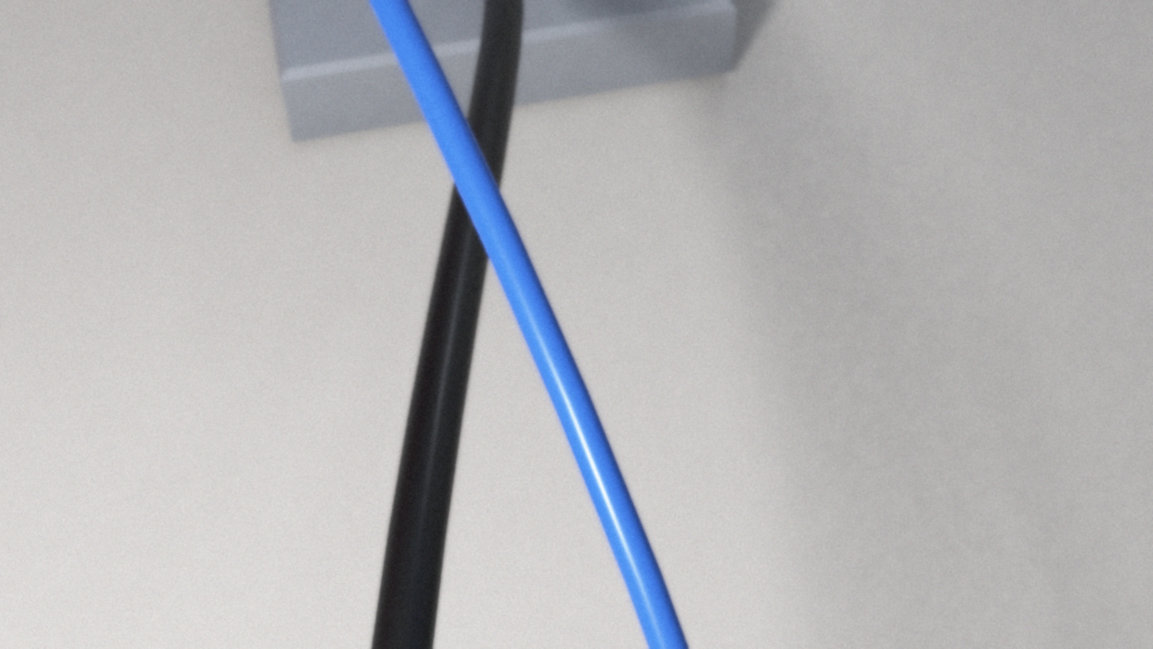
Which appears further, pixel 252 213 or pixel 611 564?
pixel 252 213

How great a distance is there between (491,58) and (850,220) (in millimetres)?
147

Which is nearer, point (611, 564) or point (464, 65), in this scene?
point (611, 564)

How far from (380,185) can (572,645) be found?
0.14 metres

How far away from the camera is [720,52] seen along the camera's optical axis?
0.59 m

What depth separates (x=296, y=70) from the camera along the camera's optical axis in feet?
1.86

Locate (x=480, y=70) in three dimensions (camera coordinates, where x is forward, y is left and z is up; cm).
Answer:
(45.6, 1.9, 5.0)

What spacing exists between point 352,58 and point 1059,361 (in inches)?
7.39

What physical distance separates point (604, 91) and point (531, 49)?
0.03 metres

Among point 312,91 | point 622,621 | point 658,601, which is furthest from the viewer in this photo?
point 312,91

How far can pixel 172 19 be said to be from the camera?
2.010 ft

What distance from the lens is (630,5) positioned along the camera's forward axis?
1.888 ft

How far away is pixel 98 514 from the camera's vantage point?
538mm

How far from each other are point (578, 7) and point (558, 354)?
266 mm

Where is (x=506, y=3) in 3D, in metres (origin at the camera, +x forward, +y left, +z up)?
(0.495, 0.015, 0.069)

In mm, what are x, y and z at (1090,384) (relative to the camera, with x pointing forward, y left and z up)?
(552, -123, -14)

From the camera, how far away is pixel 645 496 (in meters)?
0.54

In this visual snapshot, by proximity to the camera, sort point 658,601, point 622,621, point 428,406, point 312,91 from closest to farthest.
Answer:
point 658,601 < point 428,406 < point 622,621 < point 312,91

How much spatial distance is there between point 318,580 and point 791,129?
0.17m

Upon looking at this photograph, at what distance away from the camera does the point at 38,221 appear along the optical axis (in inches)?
22.84

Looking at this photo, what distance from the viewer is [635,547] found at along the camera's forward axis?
0.32 m

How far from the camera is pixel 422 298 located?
567 mm
